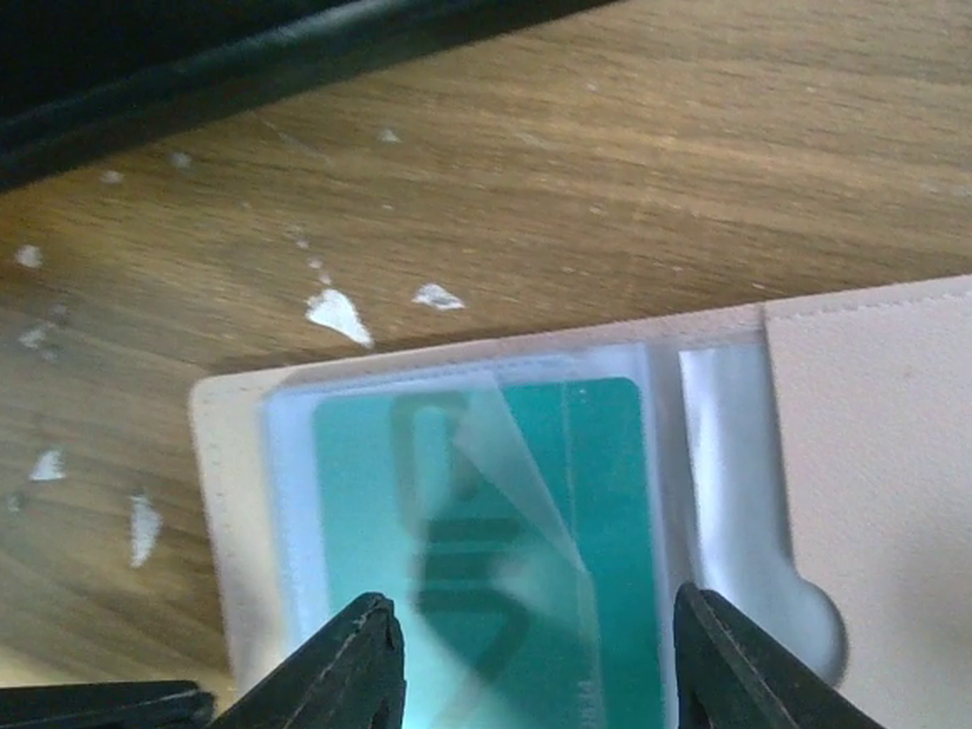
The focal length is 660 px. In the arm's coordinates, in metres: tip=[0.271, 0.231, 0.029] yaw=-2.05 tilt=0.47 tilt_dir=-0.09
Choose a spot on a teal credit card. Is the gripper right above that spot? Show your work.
Teal credit card: at (486, 506)
Spot straight below the gripper: (550, 607)
Error right in the image ~ -0.010 m
Error up in the image ~ 0.016 m
Image right, in the arm's axes = (cos(yaw), sin(yaw)) = (cos(-2.05), sin(-2.05)) = (-0.461, -0.887)
Image up, in the arm's axes = (-sin(yaw), cos(yaw)) = (0.887, -0.461)
Move = error right * image right + error up * image up = -0.010 * (-0.461, -0.887) + 0.016 * (0.887, -0.461) = (0.019, 0.001) m
Target = tip + move = (0.271, 0.231) + (0.019, 0.001) = (0.290, 0.232) m
Distance to move = sqrt(0.019**2 + 0.001**2) = 0.019 m
Lined up (within 0.02 m)? 0.019 < 0.02, so yes
